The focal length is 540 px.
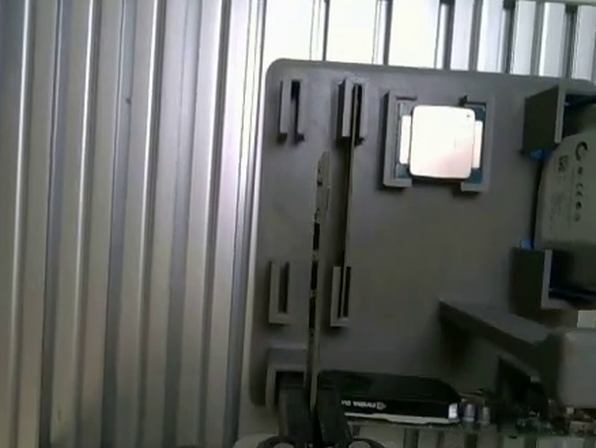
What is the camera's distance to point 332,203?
0.34m

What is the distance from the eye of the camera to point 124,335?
33.1cm

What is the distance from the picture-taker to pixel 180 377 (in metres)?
0.33

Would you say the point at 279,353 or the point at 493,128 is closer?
the point at 279,353

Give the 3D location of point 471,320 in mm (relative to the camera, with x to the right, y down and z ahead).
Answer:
(94, 53, 293)

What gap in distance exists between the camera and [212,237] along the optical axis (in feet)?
1.10

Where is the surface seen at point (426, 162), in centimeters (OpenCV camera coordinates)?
(7.6, -3.6, 32.6)

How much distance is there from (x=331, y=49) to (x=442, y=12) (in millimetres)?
77

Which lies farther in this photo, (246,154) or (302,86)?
(246,154)

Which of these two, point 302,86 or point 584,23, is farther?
point 584,23

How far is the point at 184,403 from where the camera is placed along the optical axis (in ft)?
1.10

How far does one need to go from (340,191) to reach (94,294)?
0.550 feet

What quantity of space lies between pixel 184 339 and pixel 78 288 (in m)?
0.07

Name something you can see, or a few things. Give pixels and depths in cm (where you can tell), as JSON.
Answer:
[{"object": "grey moulded parts holder", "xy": [374, 258], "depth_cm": 33.7}, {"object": "long thin green ram stick", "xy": [316, 273]}]

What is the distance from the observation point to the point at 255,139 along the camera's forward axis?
33.9 centimetres

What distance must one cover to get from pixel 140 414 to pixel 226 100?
0.679 feet

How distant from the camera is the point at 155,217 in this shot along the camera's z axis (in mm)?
333

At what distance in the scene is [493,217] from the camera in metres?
0.34
